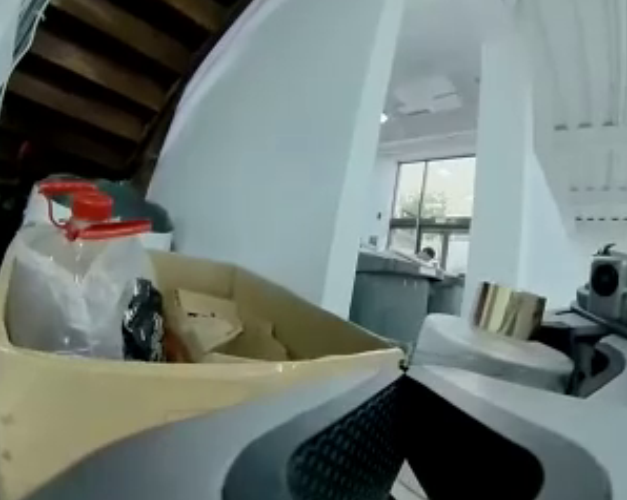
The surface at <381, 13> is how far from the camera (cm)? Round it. 79 centimetres from the camera.
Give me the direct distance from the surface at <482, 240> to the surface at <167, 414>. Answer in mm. Roughly 1345 millimetres in a straight line.
